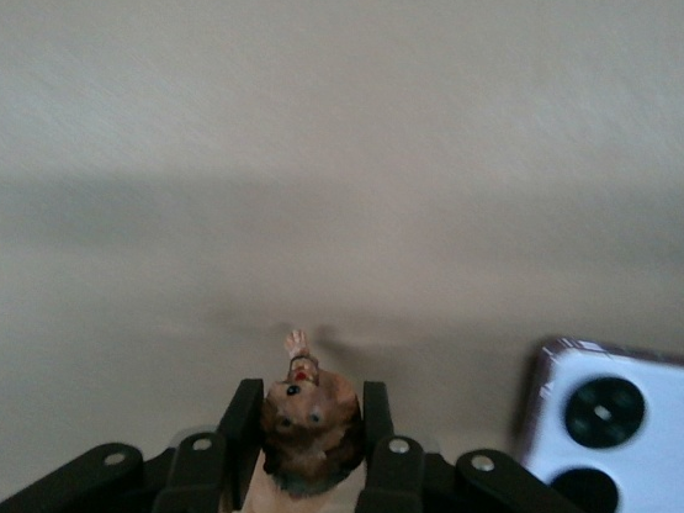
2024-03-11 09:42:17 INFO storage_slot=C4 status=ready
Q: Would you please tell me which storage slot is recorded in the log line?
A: The storage slot recorded in the log line is C4.
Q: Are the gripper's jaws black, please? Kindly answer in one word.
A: Yes
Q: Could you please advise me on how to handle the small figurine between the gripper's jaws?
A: Hold it gently but securely, taking care not to squeeze it too hard or bend its small raised hand.
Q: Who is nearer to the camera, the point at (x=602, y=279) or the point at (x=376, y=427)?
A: the point at (x=376, y=427)
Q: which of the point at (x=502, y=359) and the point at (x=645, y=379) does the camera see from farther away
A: the point at (x=502, y=359)
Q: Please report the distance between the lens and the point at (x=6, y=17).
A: 19.6 cm
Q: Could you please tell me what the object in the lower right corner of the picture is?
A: It is a smartphone lying with its rear cameras facing up.
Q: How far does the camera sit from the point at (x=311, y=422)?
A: 13.1 cm
